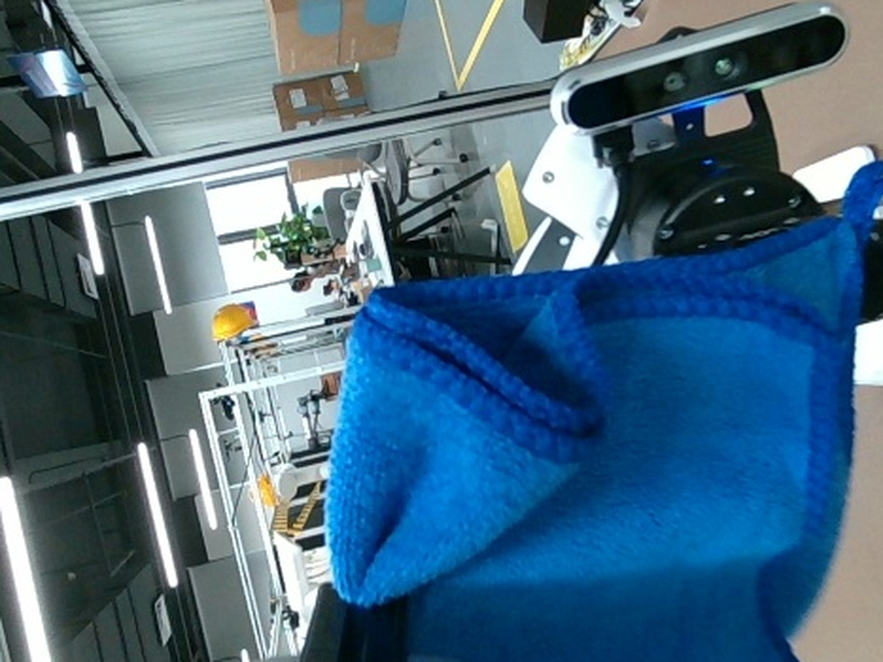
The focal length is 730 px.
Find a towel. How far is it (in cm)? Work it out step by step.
Location: (588, 466)
Edges: (347, 377), (846, 484)
Size in the image = √((846 - 347)² + (484 - 377)²) = 510 px
Actual size ≈ 10.3 cm
Distance = focal length × actual size / size in the image = 730 × 10.3 / 510 = 14.7 cm
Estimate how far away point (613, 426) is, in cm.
14.3
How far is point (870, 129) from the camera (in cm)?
70.8
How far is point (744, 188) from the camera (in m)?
0.30
